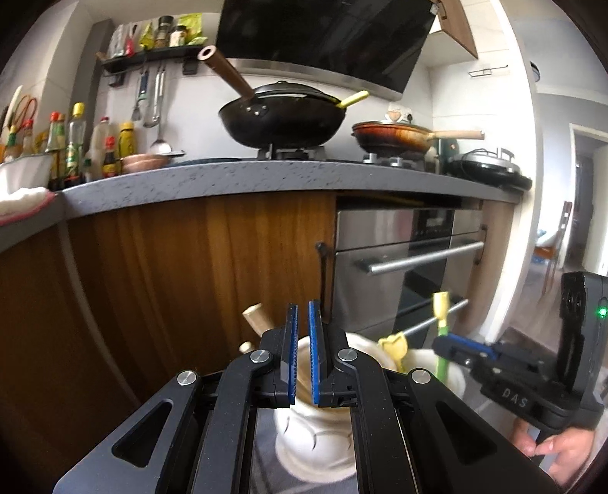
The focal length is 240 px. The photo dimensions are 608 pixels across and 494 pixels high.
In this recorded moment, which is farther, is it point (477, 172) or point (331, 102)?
point (477, 172)

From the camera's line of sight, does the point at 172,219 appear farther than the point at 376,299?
No

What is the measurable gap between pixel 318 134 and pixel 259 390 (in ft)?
2.032

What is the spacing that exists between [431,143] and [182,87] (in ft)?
3.113

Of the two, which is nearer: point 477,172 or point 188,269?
point 188,269

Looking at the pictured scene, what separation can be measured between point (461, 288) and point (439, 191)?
44.7cm

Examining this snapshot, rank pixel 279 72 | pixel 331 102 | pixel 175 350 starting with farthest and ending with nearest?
1. pixel 279 72
2. pixel 331 102
3. pixel 175 350

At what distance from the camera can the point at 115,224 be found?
270 millimetres

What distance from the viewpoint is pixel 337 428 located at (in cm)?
11.5

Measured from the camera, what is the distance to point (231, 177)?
30.0 cm

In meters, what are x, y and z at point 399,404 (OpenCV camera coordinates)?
(0.032, 0.053, 0.063)

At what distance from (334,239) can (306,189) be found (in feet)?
0.401

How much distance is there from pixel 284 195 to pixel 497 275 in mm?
1124

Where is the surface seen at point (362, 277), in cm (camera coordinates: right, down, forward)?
(12.2, 6.4, 48.4)

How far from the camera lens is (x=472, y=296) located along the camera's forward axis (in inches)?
30.70

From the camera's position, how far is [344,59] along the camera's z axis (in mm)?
756

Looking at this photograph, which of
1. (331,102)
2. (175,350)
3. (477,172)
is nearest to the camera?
(175,350)

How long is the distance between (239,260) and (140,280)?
0.172 m

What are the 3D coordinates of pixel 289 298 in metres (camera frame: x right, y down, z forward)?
(-0.027, 0.094, 0.427)

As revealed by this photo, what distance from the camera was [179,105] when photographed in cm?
67.7

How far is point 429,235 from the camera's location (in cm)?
54.2

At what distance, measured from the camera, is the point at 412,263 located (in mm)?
476

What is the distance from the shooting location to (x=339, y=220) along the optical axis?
16.59 inches
